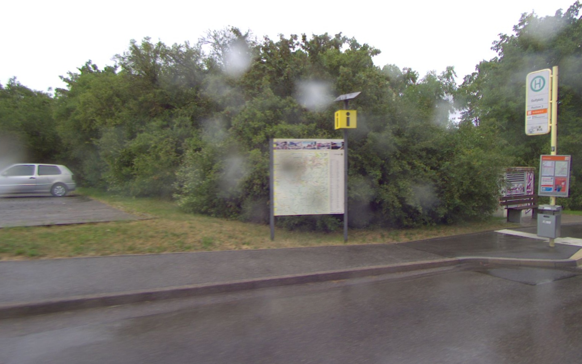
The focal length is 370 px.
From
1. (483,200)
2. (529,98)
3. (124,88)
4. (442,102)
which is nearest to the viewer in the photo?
(529,98)

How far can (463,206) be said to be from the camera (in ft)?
32.9

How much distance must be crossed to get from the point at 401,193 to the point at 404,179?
61 centimetres

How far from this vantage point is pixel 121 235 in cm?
659

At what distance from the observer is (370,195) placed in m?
9.54

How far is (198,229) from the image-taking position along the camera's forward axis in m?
7.47

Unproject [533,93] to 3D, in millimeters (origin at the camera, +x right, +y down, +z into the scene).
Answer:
(5335, -1867, 8233)

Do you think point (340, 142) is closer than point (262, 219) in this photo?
Yes

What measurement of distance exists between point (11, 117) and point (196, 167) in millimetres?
19087

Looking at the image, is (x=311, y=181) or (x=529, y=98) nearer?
(x=311, y=181)

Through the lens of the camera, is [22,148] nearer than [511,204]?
No

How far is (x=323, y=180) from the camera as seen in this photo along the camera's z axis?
7.81m

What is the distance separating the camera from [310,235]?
8.32 meters

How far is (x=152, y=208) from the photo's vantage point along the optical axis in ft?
31.8

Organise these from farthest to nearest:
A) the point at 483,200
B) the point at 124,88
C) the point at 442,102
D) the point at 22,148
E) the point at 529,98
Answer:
the point at 22,148 → the point at 124,88 → the point at 442,102 → the point at 483,200 → the point at 529,98

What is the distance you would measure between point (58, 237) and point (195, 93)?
36.1 ft

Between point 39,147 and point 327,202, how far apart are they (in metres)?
24.0

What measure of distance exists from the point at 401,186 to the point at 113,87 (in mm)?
13727

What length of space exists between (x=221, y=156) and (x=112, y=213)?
9.70 ft

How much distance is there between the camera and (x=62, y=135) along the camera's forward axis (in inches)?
978

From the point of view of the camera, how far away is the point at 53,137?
24.7 m

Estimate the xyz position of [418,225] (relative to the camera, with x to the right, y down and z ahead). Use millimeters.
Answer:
(3303, 1088, 9711)

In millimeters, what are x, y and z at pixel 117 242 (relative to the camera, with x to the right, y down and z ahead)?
(-2897, 972, 6248)
